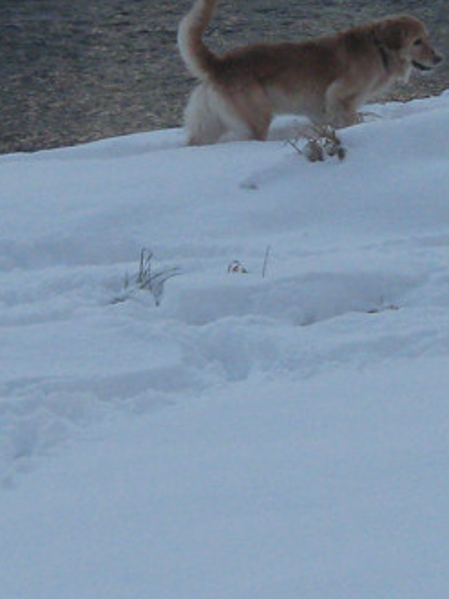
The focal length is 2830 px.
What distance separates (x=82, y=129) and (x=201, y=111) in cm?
505

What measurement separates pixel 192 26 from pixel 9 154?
9.54ft

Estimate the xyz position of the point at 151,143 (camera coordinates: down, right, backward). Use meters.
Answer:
(-0.97, -0.46, -17.60)

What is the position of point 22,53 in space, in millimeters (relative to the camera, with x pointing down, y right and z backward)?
(-2254, -1849, -25928)

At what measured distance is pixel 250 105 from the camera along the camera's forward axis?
16.7 meters

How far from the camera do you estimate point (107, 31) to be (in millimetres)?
26814

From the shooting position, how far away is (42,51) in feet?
85.1

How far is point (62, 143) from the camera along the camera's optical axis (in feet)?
69.3

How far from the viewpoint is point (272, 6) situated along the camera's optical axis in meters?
27.9

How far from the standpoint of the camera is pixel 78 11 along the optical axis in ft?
93.1

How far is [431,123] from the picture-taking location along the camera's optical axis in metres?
15.1

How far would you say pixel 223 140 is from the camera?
1706 centimetres

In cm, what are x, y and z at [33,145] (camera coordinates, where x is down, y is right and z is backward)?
(-115, -142, -2114)

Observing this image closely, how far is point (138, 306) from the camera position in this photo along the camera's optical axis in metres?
11.3
